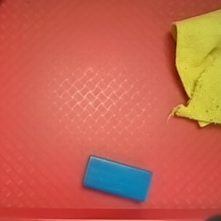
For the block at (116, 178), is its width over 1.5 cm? Yes.
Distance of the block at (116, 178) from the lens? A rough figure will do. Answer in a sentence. Its depth is about 27 cm.
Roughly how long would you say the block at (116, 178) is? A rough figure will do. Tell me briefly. Around 6 cm long.
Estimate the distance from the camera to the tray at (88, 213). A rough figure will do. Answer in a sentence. It's about 27 cm away.
